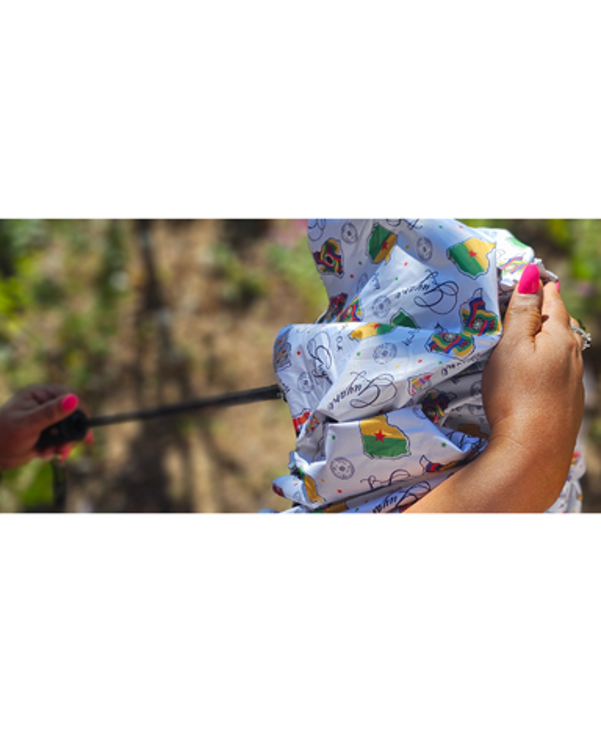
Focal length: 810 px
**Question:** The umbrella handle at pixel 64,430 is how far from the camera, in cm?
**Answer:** Roughly 89.1 centimeters

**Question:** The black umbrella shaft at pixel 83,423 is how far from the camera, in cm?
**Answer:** Roughly 90.2 centimeters

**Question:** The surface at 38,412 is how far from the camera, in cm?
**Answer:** Roughly 86.8 centimeters

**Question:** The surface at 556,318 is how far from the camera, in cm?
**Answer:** Roughly 68.7 centimeters

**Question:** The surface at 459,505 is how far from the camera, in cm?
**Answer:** Roughly 63.8 centimeters

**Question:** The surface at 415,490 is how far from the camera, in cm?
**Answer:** Roughly 66.7 centimeters

